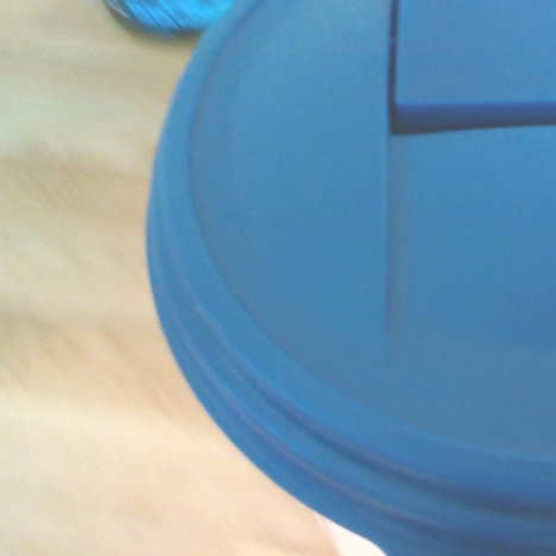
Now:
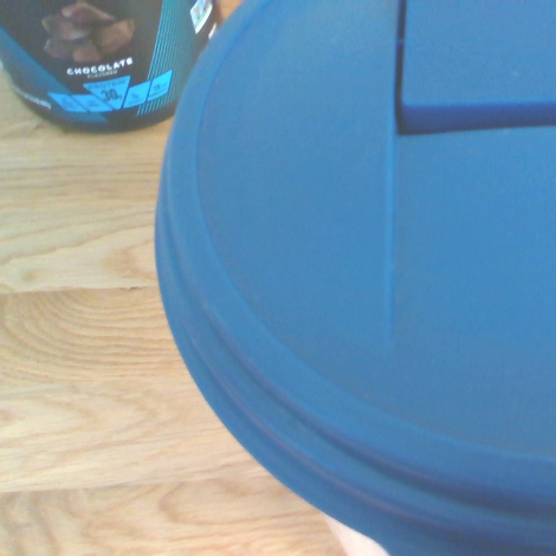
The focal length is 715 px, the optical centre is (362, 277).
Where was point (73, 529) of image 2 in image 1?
[47, 347]
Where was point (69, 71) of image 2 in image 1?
out of view
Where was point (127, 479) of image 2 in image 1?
[100, 318]
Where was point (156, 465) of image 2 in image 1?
[127, 313]
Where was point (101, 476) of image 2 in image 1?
[80, 311]
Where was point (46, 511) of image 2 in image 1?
[29, 328]
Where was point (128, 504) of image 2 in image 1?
[95, 338]
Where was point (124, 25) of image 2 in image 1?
out of view
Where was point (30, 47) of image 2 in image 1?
out of view
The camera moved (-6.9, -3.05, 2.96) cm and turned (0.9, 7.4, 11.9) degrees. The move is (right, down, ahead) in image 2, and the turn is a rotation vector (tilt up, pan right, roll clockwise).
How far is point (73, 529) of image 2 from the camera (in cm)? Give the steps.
Match in image 1: (47, 347)
Lens distortion: small
With the camera's turn undone = (47, 347) rotated by (-0.9, -7.4, -11.9) degrees = (-46, 441)
Shift in x = -46 - 73 = -119 px
Pixels from centre = -46 - 362 = -408 px
Depth = (focal length · move right - pixels from centre · move ahead) / shift = (715 · (-6.9) - (-408) · 2.96) / (-119) = (-4933.5 - (-1207.68)) / (-119) = -3725.82 / (-119) = 31.3 cm
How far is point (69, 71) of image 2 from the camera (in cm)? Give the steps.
Match in image 1: out of view, so can't triangulate
Depth ≈ 36.9 cm
